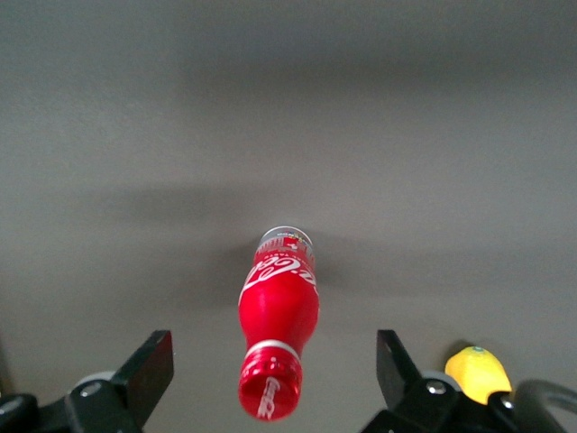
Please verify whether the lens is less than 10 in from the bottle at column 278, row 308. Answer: Yes
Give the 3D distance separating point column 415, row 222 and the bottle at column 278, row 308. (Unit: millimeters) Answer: Roughly 177 mm in a straight line.
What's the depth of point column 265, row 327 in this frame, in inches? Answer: Approximately 6.7 in.
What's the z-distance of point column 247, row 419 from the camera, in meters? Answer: 0.356 m, roughly.
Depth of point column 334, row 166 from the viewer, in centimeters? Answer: Its depth is about 29.5 cm.
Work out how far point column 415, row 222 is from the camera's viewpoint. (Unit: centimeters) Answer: The camera is 30.7 cm from point column 415, row 222.
